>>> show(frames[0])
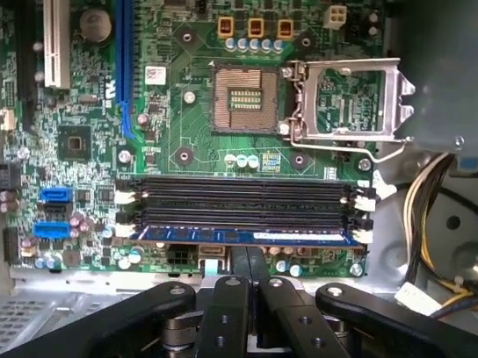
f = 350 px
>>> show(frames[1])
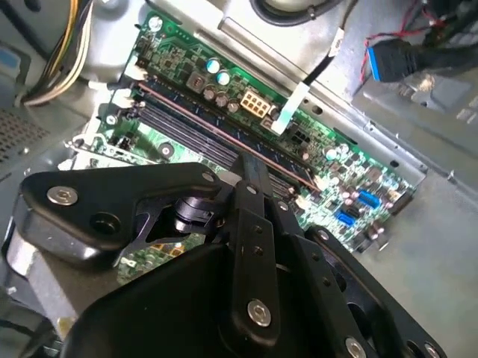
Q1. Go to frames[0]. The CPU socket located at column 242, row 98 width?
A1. ~1.6 in

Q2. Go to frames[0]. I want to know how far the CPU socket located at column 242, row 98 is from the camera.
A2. ~8.7 in

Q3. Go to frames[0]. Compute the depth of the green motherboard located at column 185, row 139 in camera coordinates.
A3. ~8.9 in

